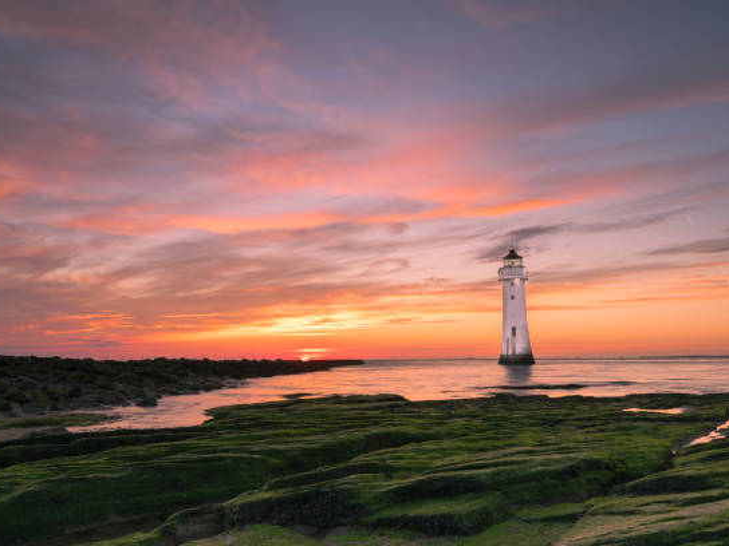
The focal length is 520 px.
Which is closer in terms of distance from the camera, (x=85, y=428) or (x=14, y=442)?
(x=14, y=442)

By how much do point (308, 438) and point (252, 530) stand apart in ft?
27.2

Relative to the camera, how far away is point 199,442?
17.0 meters

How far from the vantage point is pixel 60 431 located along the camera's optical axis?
2177 centimetres

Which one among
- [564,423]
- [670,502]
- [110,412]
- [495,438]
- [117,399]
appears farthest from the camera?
[117,399]

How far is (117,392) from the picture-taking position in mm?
41280

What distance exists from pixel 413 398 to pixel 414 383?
2360 cm

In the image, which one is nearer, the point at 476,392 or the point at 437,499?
the point at 437,499

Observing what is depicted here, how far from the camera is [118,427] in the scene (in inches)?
991

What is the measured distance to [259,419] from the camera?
77.8 feet

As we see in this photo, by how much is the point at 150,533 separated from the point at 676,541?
8.61 m

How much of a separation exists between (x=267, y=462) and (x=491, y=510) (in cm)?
741

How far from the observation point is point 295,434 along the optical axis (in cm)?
1878

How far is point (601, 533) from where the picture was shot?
7.38 metres

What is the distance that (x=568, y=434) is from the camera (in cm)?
1773

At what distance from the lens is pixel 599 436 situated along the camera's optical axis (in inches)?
647

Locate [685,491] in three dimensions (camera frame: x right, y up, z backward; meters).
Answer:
(5.81, -3.97, -9.40)

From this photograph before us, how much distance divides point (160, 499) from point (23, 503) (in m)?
2.77

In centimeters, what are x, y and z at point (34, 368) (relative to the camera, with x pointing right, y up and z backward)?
(-3259, -950, -5211)

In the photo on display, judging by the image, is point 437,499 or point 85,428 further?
point 85,428

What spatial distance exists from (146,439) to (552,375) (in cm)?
7069

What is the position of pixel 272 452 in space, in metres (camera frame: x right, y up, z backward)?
(-2.67, -5.27, -15.31)

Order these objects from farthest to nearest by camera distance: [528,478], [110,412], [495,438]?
[110,412] > [495,438] > [528,478]
